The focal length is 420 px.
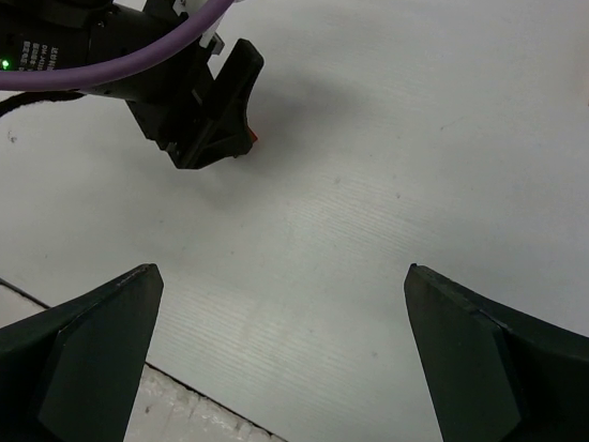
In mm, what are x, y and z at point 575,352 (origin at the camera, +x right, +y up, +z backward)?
(46, -22, -70)

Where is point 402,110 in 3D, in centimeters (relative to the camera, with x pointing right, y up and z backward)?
(9.3, 9.5, -36.6)

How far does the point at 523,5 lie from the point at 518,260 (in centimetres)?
21.7

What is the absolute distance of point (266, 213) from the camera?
0.376 meters

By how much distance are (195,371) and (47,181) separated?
0.253 m

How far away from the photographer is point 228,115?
29.8 cm

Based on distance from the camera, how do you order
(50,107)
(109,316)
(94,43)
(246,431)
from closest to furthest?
1. (109,316)
2. (94,43)
3. (246,431)
4. (50,107)

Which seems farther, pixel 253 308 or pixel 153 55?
pixel 253 308

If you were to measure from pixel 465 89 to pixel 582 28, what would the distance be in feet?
0.336

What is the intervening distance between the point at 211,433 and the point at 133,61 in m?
0.303

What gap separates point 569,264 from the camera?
1.052 feet

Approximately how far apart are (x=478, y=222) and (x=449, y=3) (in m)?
0.197

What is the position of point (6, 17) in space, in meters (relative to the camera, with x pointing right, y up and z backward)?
(-0.132, 0.094, -0.186)

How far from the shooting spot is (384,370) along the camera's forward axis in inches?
13.18

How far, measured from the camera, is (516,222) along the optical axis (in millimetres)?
333

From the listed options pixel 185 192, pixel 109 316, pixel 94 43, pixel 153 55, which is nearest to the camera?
pixel 109 316

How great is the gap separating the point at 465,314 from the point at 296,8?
383 mm

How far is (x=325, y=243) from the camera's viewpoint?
36.1cm

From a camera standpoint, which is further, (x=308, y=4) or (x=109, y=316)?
(x=308, y=4)

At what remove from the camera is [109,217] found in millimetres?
409

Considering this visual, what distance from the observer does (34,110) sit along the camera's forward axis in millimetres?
450

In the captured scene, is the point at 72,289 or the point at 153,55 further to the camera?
the point at 72,289

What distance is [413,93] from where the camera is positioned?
36.6cm
